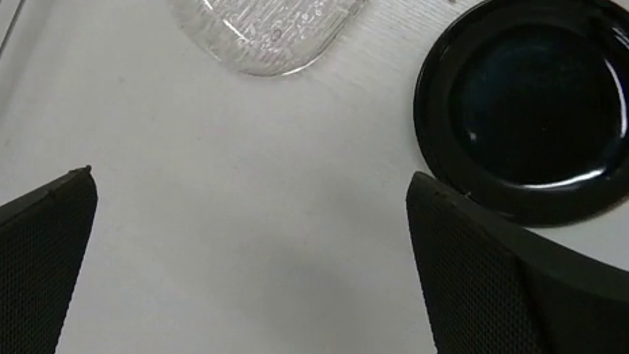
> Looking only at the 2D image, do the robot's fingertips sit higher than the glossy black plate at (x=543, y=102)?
No
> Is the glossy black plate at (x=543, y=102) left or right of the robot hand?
Right
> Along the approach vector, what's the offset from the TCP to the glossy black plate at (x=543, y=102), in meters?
0.140 meters
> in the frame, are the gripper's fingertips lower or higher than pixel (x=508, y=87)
Lower
